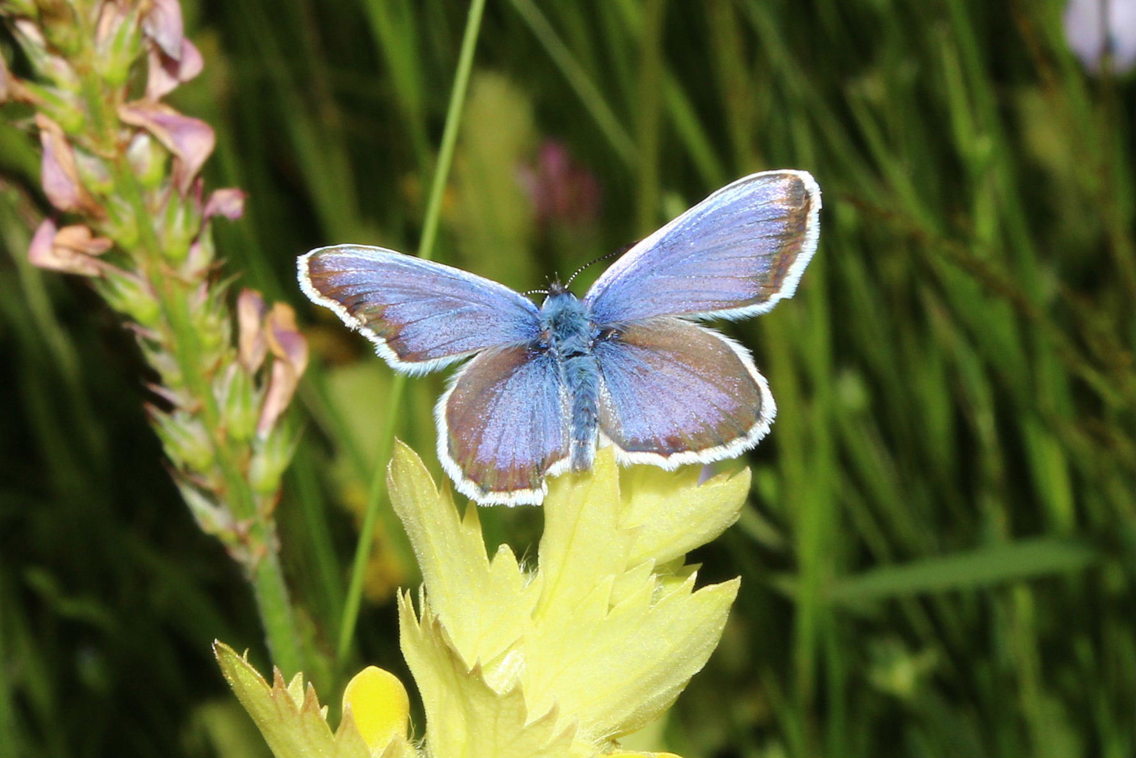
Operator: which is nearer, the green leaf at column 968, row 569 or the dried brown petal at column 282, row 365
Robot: The dried brown petal is closer.
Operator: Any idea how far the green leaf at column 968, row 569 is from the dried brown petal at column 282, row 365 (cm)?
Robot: approx 5.7 centimetres
